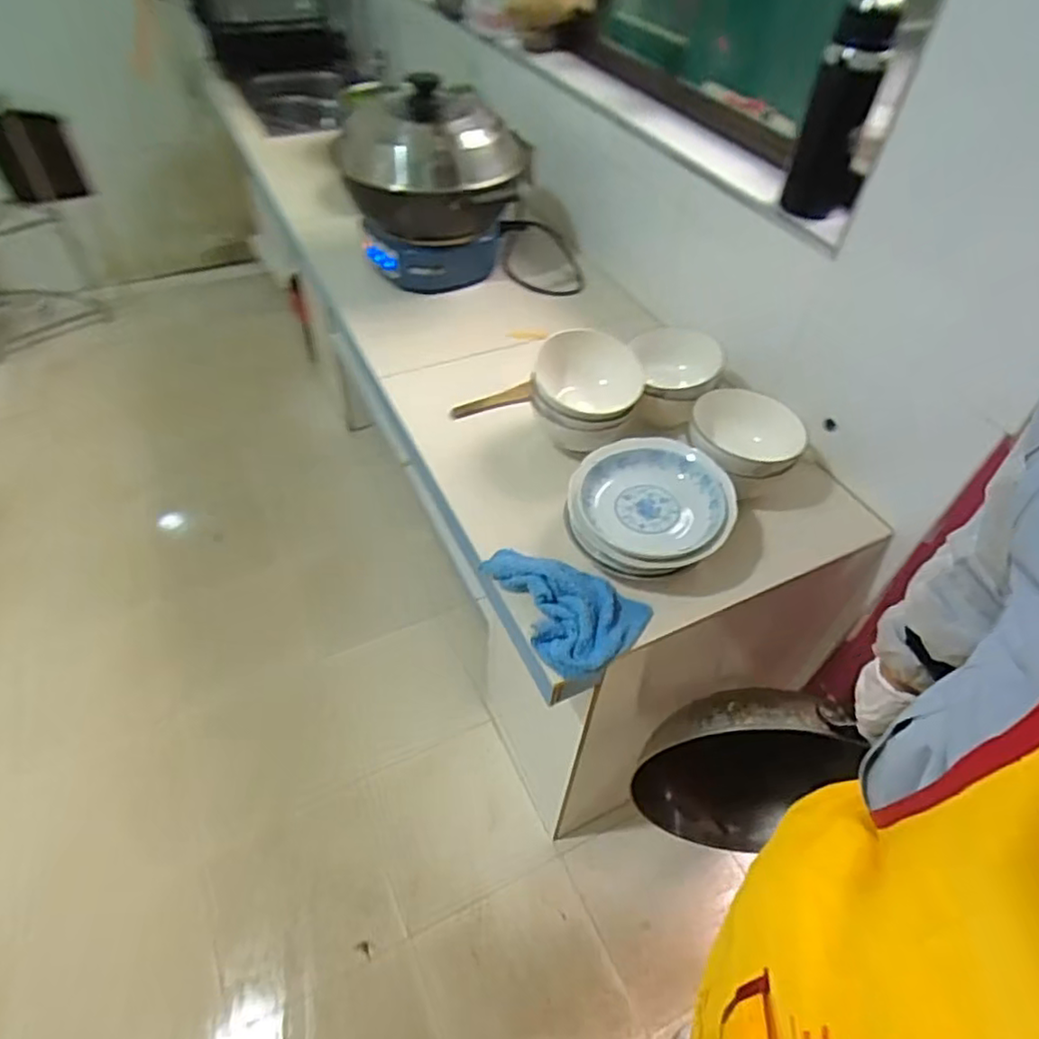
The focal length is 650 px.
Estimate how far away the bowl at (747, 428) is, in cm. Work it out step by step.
Opposite edges: (688, 434), (807, 434)
Actual size: about 16.2 cm
Size in the image = 807 - 688 = 119 px
Depth = focal length * actual size / size in the image = 650 * 16.2 / 119 = 88.5 cm
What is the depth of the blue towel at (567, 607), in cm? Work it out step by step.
Opposite edges: (482, 563), (627, 651)
Actual size: about 19.8 cm
Size in the image = sqrt((627 - 482)^2 + (651 - 563)^2) = 170 px
Depth = focal length * actual size / size in the image = 650 * 19.8 / 170 = 75.7 cm
